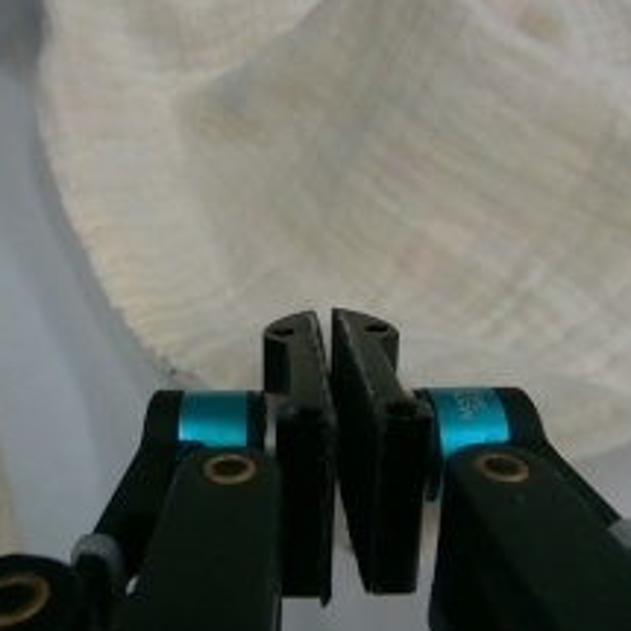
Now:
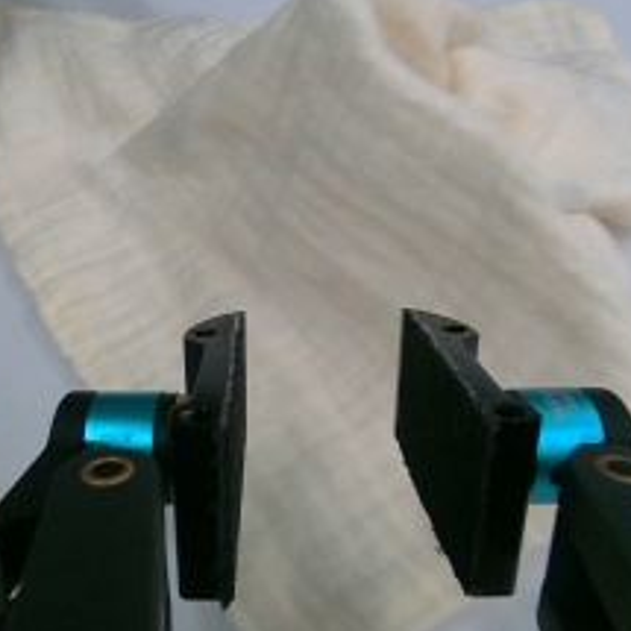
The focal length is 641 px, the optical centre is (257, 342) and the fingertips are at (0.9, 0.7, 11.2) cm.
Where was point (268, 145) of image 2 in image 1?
[339, 107]
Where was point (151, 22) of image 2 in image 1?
out of view
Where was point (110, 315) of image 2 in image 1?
[164, 284]
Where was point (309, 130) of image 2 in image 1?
[390, 85]
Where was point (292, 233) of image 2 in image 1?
[362, 198]
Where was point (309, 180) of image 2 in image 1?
[386, 140]
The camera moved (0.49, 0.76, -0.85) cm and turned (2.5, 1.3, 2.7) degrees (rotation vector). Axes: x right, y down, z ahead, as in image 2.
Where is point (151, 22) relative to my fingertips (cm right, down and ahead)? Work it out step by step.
Match in image 1: out of view, so can't triangulate
Depth ≈ 28.1 cm
Right of the camera ≈ -4.7 cm
Down from the camera ≈ -14.2 cm
From the fingertips = (right, down, depth) - fingertips = (-4.7, -14.2, 28.1) - (0.9, 0.7, 11.2) = (-5.6, -14.9, 16.9) cm
Is that point where the fingertips would close? no
